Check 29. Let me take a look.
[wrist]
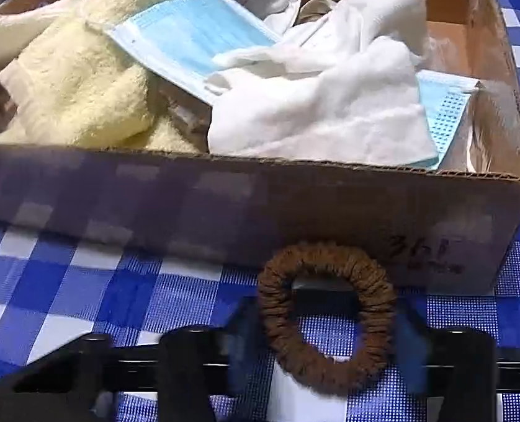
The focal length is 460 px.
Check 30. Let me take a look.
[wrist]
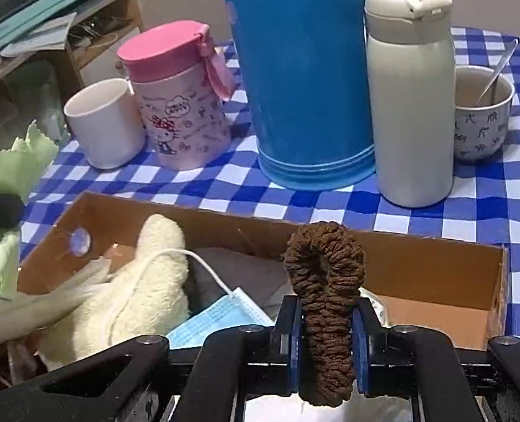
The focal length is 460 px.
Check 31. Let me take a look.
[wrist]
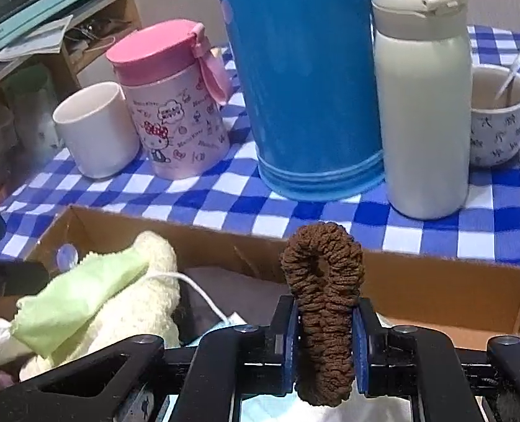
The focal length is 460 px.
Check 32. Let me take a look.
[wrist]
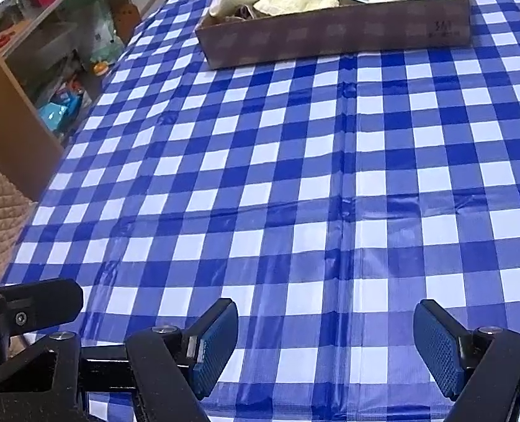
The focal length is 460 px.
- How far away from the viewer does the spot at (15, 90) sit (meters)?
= 0.94
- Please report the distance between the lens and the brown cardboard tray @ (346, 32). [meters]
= 0.51
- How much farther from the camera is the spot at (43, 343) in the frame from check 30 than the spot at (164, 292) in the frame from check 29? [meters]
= 0.10
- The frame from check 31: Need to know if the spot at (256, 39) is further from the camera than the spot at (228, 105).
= No.
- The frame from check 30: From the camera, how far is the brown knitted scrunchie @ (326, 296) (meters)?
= 0.13
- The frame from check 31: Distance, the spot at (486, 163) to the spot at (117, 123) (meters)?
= 0.37
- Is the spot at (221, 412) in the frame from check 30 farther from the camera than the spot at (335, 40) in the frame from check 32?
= No.
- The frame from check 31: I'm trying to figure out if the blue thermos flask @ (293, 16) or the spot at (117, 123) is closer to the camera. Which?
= blue thermos flask @ (293, 16)
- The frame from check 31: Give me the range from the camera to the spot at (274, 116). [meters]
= 0.36
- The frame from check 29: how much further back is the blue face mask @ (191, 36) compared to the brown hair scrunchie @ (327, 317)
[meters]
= 0.06
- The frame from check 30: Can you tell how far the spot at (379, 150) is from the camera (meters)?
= 0.37
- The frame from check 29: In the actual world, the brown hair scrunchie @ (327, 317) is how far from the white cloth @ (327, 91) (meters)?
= 0.09
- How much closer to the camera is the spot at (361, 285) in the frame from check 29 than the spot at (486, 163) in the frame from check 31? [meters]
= 0.21
